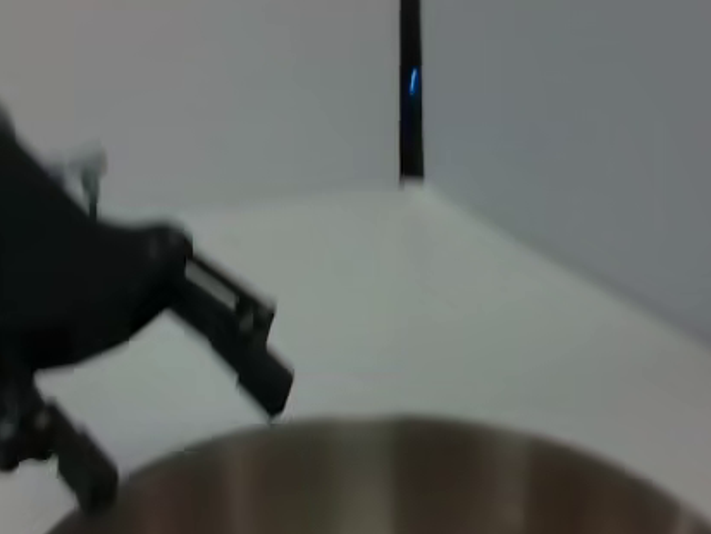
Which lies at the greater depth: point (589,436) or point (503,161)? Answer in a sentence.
My answer is point (503,161).
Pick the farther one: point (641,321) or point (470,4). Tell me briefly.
Farther: point (470,4)
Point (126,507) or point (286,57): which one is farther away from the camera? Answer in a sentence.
I think point (286,57).
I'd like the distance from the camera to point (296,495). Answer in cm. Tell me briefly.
Roughly 37.9 centimetres.
